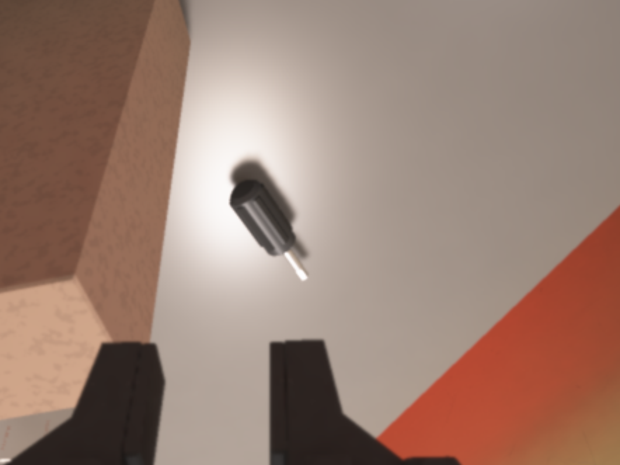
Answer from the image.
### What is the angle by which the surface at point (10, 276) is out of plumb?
0 degrees

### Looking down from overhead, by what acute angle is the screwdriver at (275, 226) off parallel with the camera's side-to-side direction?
64 degrees

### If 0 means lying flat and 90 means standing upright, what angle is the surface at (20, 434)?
90 degrees

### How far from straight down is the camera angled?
40 degrees

